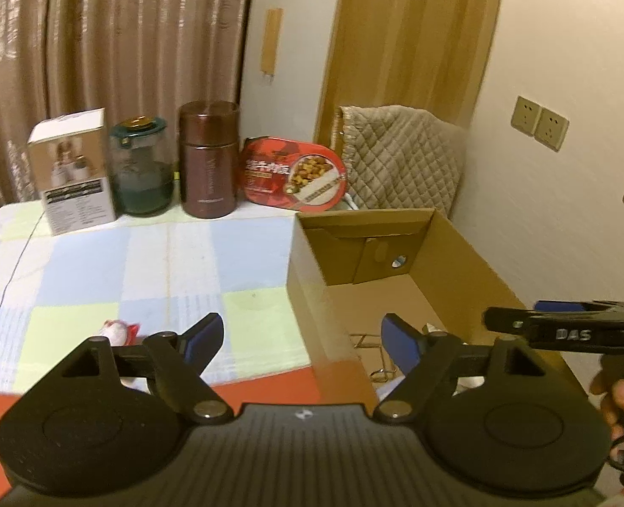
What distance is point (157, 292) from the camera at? 39.8 cm
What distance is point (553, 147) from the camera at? 59.0 cm
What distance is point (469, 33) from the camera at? 61.2 cm
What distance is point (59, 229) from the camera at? 42.7 cm
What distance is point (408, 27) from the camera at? 55.8 cm
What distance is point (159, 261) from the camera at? 44.4 cm
